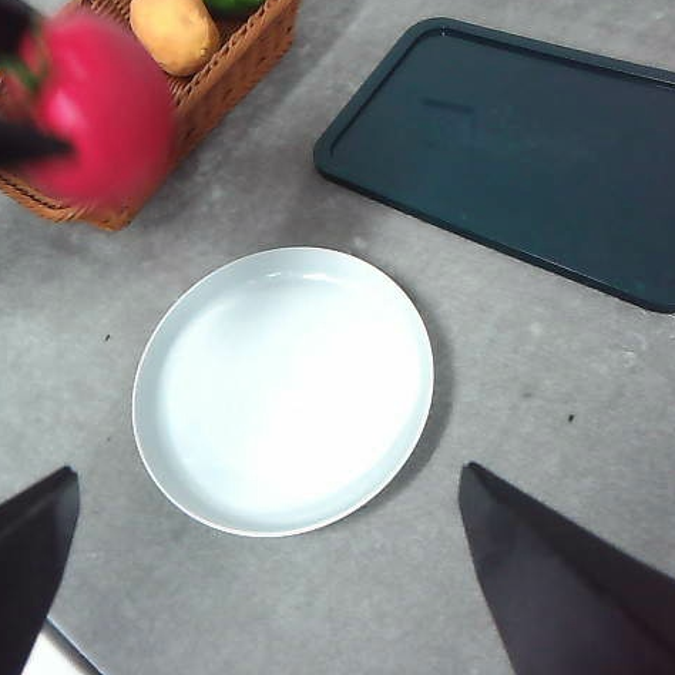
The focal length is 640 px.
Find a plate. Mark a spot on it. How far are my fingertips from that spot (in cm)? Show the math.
Where the fingertips would meet: at (274, 485), depth ≈ 12.3 cm
Plate: at (284, 390), depth ≈ 39.3 cm
Ahead = object depth − fingertip depth = 39.3 − 12.3 = 27.0 cm
Right of the fingertips ≈ 0.8 cm
Down from the fingertips ≈ 0.7 cm
Distance = √(ahead² + right² + down²) = √(27.0² + 0.8² + 0.7²) = 27.0 cm
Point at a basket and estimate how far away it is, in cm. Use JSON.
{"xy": [217, 63], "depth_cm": 46.6}
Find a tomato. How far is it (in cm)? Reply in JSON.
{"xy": [96, 107], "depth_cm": 25.3}
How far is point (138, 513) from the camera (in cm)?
38.7
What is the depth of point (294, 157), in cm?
48.5
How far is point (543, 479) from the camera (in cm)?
33.3
